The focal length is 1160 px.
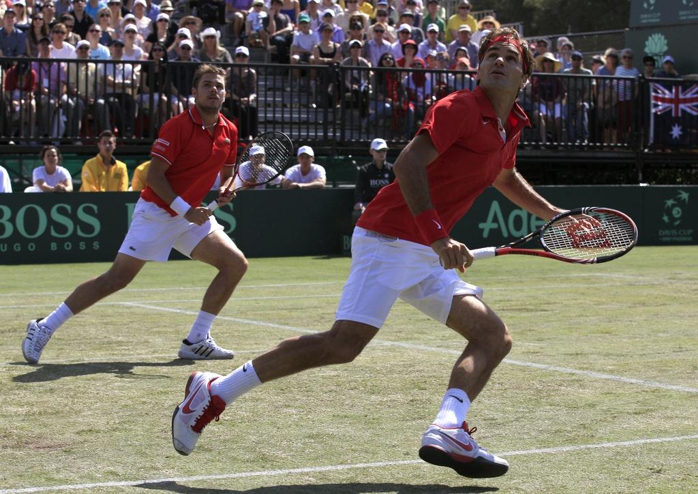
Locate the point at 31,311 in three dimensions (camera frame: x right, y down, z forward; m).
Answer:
(-2.98, 0.61, 10.87)

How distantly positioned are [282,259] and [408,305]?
541cm

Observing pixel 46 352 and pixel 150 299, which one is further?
pixel 150 299

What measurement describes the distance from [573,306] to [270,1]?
12.6 meters

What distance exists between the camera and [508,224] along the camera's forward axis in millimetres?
18203

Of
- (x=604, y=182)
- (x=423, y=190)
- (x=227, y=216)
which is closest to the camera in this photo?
(x=423, y=190)

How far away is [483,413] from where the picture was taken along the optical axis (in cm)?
614

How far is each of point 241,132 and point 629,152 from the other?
24.2ft

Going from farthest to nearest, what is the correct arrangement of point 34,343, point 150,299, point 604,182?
1. point 604,182
2. point 150,299
3. point 34,343

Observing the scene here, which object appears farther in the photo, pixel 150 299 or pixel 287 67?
pixel 287 67

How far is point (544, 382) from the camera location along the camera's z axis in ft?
23.2

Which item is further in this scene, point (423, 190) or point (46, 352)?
point (46, 352)

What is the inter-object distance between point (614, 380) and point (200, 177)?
3156 millimetres

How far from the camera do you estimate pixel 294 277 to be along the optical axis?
563 inches

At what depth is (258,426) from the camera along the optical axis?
5.81 metres

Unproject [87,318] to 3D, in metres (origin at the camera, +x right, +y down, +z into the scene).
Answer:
(-2.33, 0.64, 10.36)

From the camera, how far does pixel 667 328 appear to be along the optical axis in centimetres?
960

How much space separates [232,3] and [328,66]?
14.2 feet

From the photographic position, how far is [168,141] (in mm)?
7938

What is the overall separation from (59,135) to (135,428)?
40.2ft

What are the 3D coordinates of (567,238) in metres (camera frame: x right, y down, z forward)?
(1.06, -0.04, 5.61)

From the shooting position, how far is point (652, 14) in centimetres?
2445

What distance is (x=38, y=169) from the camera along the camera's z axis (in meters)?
16.2
